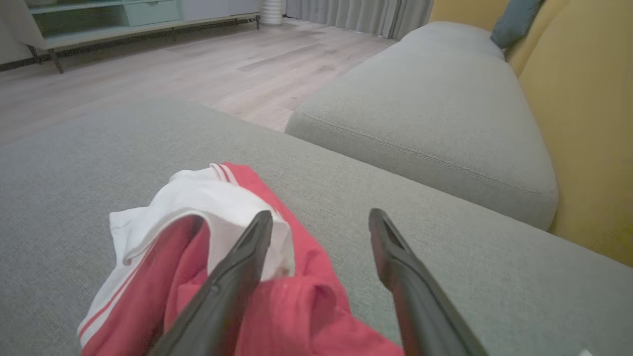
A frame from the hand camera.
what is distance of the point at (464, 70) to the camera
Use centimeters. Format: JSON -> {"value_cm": 78.0}
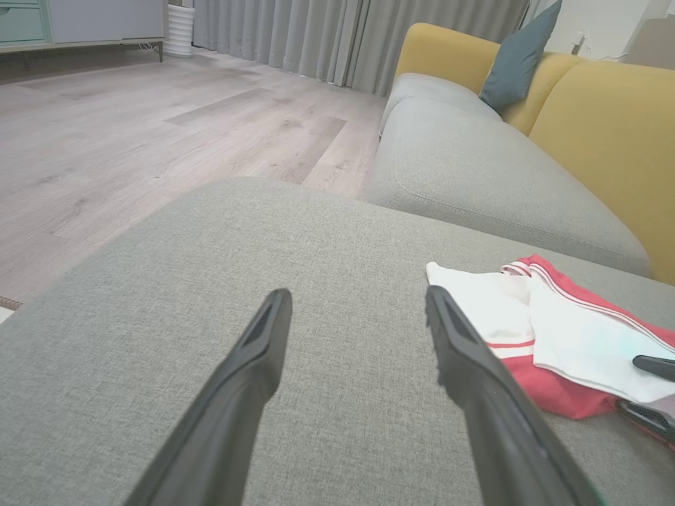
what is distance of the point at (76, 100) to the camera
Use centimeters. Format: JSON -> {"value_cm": 162.3}
